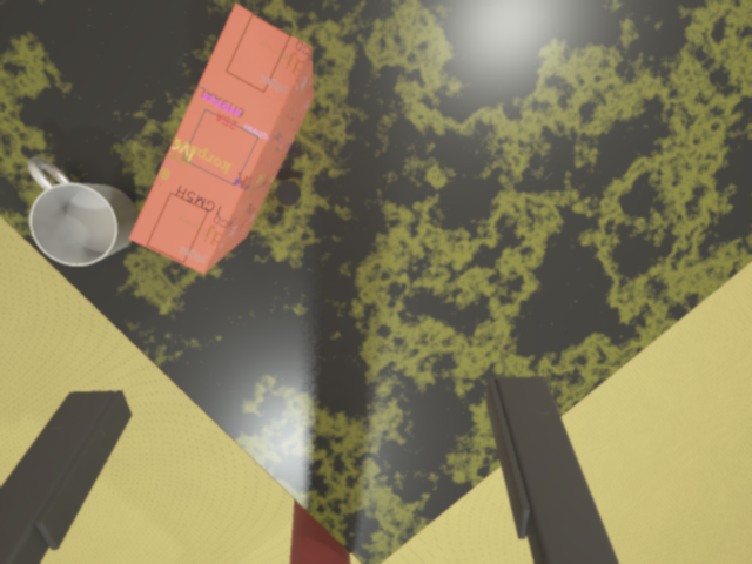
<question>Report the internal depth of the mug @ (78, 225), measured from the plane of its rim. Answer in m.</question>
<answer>0.067</answer>
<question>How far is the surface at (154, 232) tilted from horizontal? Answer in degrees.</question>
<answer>0</answer>
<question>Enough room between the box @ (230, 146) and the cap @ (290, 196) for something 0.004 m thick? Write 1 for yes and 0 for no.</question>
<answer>1</answer>
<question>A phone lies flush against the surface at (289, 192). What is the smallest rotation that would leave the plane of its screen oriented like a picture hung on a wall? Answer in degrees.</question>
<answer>90</answer>
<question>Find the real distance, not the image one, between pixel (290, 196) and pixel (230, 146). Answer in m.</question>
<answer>0.222</answer>
